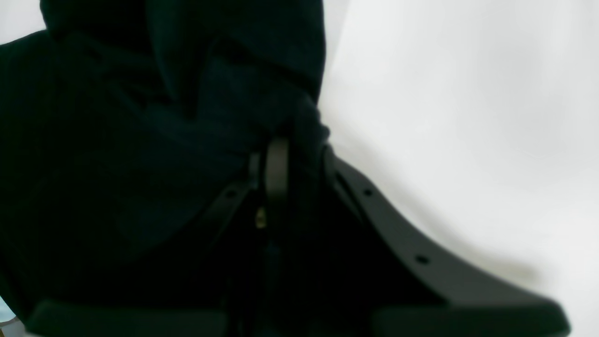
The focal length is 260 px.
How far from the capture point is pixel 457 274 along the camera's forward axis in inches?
2.06

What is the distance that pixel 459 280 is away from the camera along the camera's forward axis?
0.051 meters

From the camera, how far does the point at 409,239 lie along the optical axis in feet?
0.208
